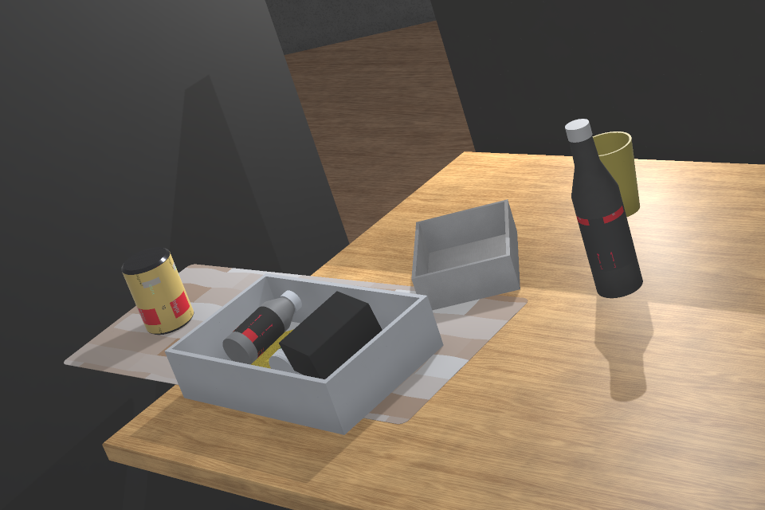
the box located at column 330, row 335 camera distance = 1.89 m.
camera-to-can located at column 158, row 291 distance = 2.22 m.
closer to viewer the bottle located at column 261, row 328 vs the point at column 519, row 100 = The bottle located at column 261, row 328.
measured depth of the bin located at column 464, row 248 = 2.21 m.
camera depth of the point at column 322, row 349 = 1.88 m.
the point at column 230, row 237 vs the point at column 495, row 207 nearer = The point at column 495, row 207.
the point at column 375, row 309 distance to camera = 2.02 m.
